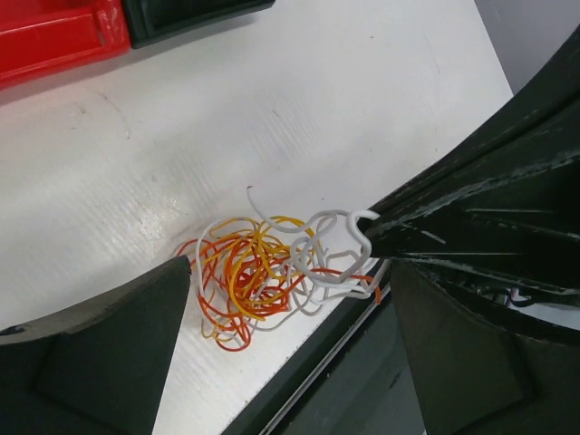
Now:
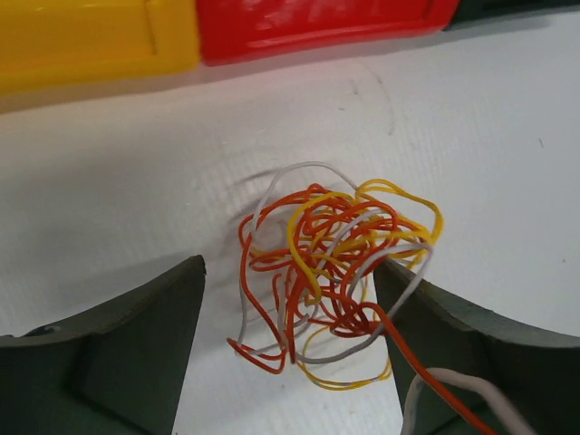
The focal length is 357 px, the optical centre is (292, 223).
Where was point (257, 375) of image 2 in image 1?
hidden
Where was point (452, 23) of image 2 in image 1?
[133, 43]
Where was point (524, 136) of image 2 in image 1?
[258, 111]
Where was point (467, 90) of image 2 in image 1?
[192, 86]
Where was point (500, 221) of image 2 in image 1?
[256, 182]
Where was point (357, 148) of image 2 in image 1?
[99, 156]
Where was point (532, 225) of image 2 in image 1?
[286, 178]
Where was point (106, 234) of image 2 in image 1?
out of view
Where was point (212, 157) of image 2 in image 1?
out of view
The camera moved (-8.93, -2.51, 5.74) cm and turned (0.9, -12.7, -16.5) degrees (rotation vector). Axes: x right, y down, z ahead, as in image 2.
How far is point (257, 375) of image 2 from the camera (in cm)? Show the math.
In image 1: hidden, so can't triangulate
Estimated depth ≈ 17.5 cm
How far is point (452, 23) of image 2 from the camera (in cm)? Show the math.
In image 1: (133, 43)
Lens distortion: small
With the camera's turn undone = (133, 43) rotated by (-0.9, 12.7, 16.5) degrees = (272, 35)
Parallax in x = 272 - 452 = -180 px
Pixels from centre = 272 - 292 = -20 px
Depth = (focal length × move right - pixels from centre × move ahead) / parallax = (357 × (-8.93) - (-20) × 5.74) / (-180) = (-3188.01 - (-114.8)) / (-180) = -3073.21 / (-180) = 17.1 cm
